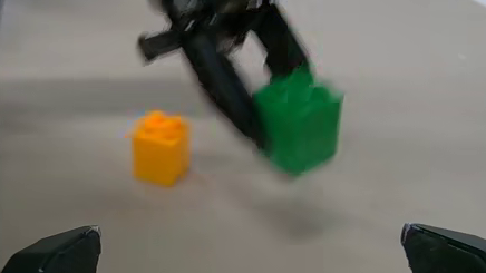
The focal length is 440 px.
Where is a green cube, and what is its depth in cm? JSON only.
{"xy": [299, 108], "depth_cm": 23.6}
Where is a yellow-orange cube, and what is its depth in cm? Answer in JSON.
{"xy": [161, 138], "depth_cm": 27.3}
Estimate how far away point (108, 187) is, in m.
0.291
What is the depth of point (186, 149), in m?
0.301
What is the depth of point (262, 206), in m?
0.286
